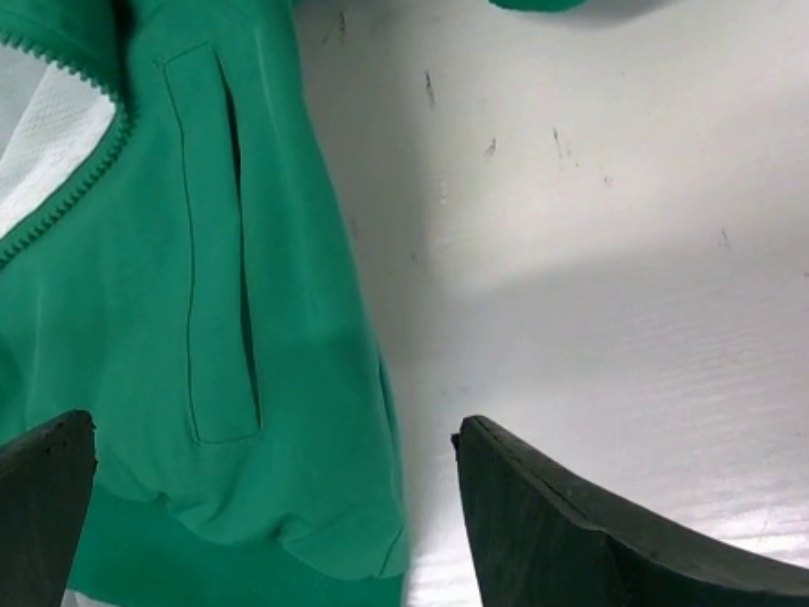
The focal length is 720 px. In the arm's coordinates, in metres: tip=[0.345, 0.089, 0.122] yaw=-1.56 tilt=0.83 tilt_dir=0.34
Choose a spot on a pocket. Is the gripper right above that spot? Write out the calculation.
Pocket: at (221, 256)
Where the gripper would land: (352, 386)
Offset right in the image ≈ -0.039 m
Offset up in the image ≈ 0.037 m
Image right, in the arm's axes = (cos(yaw), sin(yaw)) = (cos(-1.56), sin(-1.56)) = (0.011, -1.000)
Image up, in the arm's axes = (-sin(yaw), cos(yaw)) = (1.000, 0.011)
Move = offset right · image right + offset up · image up = -0.039 · (0.011, -1.000) + 0.037 · (1.000, 0.011) = (0.037, 0.039) m
New position = tip + move = (0.345, 0.089) + (0.037, 0.039) = (0.382, 0.128) m
Length of the move = √(0.037² + 0.039²) = 0.054 m
Lined up (within 0.02 m)? 0.054 ≥ 0.02, so no
